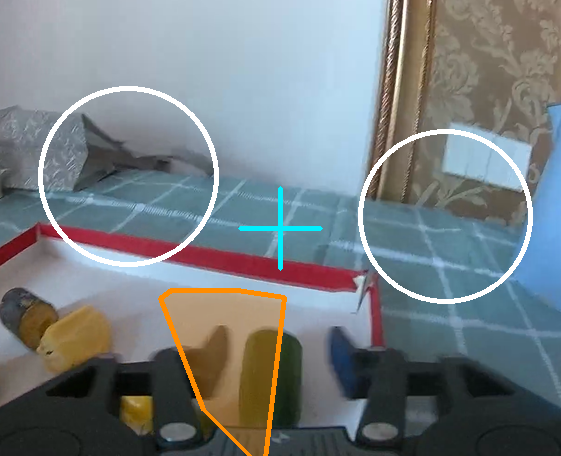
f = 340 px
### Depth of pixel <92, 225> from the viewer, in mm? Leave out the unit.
364

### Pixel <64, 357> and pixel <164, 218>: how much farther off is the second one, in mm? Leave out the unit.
238

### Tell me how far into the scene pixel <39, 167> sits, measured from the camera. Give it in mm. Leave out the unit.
438

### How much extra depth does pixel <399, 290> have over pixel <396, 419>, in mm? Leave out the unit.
246

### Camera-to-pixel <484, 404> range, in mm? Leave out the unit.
56

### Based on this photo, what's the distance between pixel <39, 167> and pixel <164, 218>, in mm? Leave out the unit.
256

